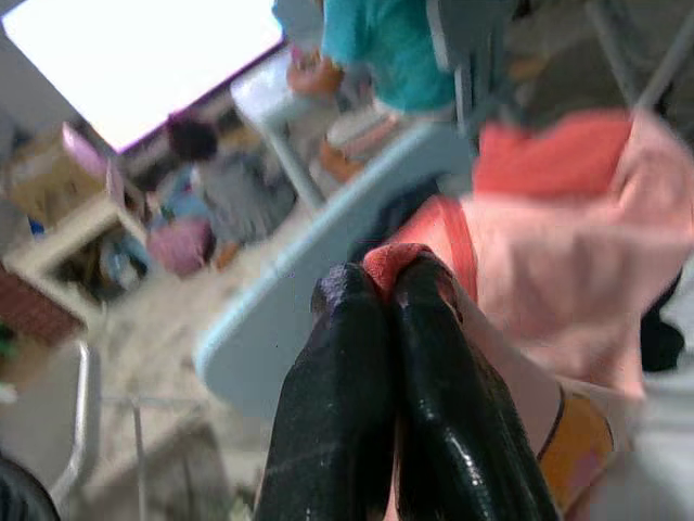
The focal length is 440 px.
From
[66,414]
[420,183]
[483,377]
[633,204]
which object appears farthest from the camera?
[66,414]

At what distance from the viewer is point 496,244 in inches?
8.26

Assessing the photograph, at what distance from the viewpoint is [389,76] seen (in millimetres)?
1040

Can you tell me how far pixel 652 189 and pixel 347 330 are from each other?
0.196 m

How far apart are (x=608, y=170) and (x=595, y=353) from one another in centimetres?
8.6

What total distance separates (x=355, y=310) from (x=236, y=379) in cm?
37.6

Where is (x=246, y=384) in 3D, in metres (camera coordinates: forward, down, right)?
(0.421, 0.118, -0.101)

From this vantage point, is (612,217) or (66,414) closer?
(612,217)

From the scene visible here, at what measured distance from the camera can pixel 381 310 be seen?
0.249 ft

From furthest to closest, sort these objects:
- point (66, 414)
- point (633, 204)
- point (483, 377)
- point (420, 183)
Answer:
point (66, 414) > point (420, 183) > point (633, 204) > point (483, 377)

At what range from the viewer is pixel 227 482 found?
1041 mm

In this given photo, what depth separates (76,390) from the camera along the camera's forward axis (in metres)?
0.870

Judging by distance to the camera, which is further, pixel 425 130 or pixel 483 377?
pixel 425 130

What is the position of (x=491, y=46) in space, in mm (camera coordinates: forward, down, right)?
(1065, -528, 341)

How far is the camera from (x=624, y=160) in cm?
20.2

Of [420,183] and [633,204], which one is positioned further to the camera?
[420,183]

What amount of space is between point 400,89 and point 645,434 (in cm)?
98.0

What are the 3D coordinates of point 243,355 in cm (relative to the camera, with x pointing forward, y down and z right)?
(41.5, 8.8, -10.3)

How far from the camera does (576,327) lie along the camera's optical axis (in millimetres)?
211

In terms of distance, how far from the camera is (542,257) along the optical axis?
20.4 cm

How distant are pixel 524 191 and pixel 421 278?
16.5 centimetres

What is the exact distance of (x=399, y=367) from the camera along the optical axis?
65 millimetres

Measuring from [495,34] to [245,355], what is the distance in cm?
101.6
